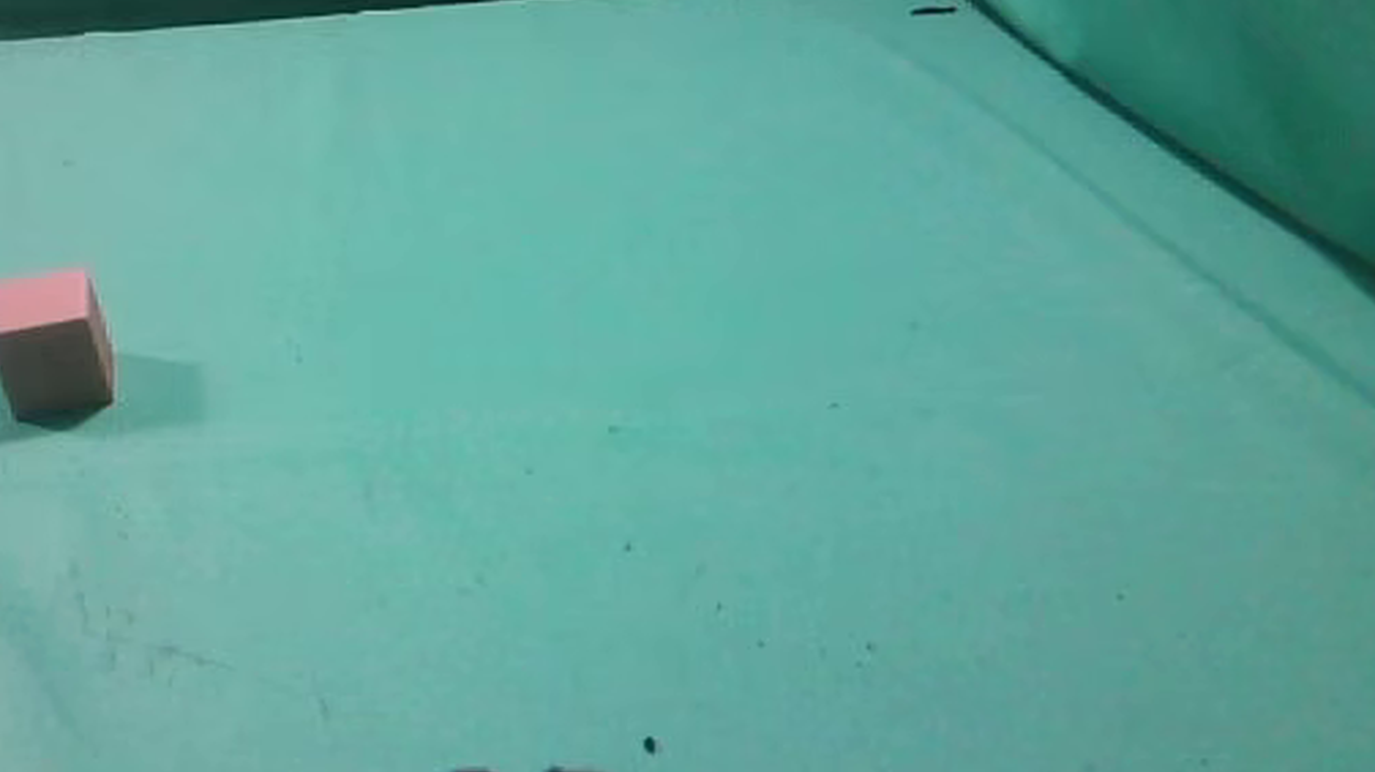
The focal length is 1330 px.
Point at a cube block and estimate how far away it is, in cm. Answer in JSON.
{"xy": [45, 334], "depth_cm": 39.2}
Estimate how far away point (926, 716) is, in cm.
29.0
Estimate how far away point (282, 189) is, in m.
0.51
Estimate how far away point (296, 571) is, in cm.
34.2
